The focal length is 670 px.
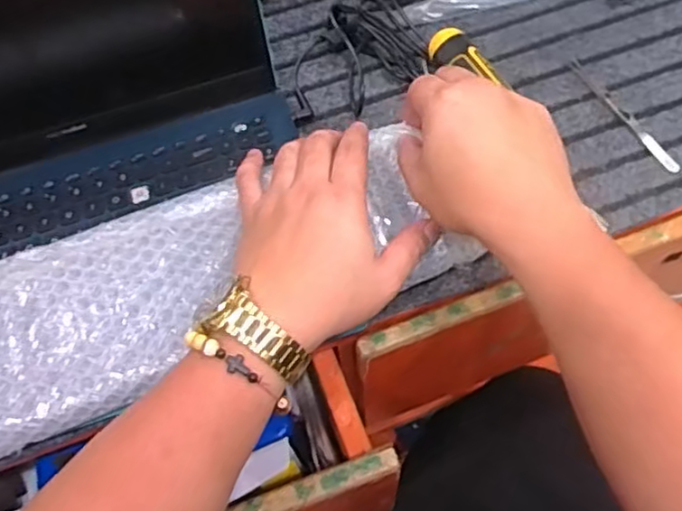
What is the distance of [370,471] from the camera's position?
454 millimetres

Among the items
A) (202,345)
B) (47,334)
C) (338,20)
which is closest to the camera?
(202,345)

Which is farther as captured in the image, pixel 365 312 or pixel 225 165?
pixel 225 165

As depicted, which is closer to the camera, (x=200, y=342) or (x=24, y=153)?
(x=200, y=342)

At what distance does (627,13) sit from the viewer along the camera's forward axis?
62.9 cm

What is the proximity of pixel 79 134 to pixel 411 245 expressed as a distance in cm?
30.8

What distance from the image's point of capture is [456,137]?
1.332ft

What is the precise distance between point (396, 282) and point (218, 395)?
0.440ft

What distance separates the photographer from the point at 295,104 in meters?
0.576

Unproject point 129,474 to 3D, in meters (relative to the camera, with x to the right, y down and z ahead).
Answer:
(-0.117, 0.121, 0.370)

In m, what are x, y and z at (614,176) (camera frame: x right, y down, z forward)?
(0.223, -0.065, 0.546)

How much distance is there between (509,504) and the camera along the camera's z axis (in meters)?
0.625

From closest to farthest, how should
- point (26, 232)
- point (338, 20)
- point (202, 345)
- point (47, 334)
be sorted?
point (202, 345), point (47, 334), point (26, 232), point (338, 20)

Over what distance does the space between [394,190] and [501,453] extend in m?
0.306

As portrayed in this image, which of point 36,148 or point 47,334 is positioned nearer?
point 47,334

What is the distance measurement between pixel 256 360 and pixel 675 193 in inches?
14.39

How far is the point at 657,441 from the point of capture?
362mm

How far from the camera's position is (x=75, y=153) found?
0.563m

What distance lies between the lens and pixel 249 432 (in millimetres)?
397

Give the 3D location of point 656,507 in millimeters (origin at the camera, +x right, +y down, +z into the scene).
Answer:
(169, 136, 364)

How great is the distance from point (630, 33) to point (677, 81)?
0.067m

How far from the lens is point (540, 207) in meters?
0.392

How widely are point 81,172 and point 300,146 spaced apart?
8.00 inches
